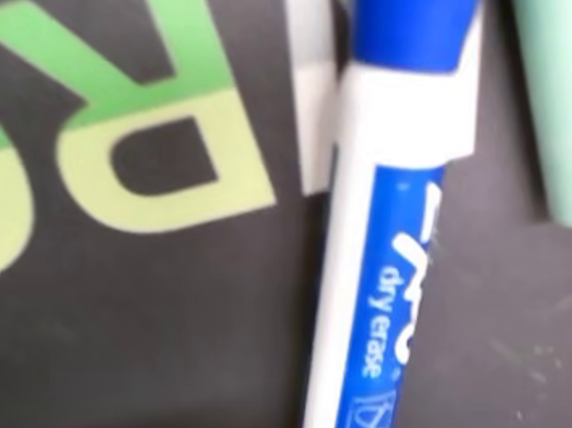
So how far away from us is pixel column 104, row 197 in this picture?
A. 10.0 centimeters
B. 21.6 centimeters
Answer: A
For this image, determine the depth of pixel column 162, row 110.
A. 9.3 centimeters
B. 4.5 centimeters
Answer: A
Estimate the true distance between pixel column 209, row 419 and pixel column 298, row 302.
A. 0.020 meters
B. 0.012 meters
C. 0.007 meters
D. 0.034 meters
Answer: D
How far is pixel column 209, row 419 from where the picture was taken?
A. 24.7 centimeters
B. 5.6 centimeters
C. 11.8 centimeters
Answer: C
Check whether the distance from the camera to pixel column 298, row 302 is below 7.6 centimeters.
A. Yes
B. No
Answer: B
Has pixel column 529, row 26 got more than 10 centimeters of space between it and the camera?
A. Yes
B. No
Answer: B
